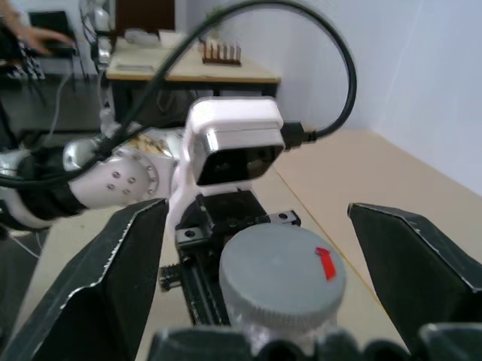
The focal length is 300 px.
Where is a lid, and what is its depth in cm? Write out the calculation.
Location: (279, 271)
Edge pixels: (219, 269), (345, 286)
Apparent size = sqrt((345 - 219)^2 + (286 - 269)^2) = 127 px
Real size ≈ 4.4 cm
Depth = focal length * real size / apparent size = 300 * 4.4 / 127 = 10.4 cm
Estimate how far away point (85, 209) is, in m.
0.251
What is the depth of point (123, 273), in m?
0.066
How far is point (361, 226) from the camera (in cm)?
9.6
